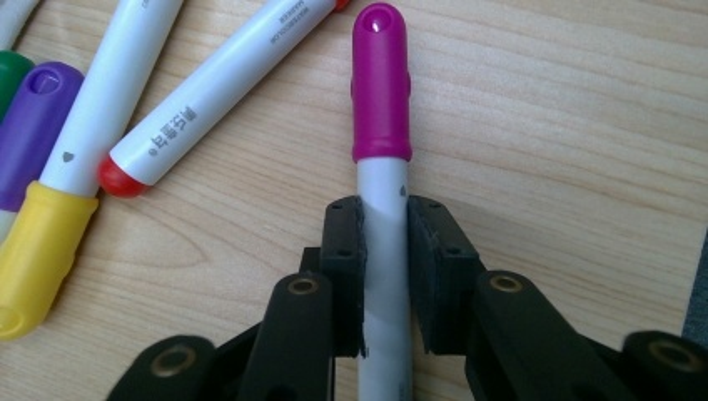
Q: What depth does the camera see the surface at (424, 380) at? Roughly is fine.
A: Around 11 centimetres.
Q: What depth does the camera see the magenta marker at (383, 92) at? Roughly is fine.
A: Around 9 centimetres.
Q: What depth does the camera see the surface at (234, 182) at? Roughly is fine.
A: Around 12 centimetres.
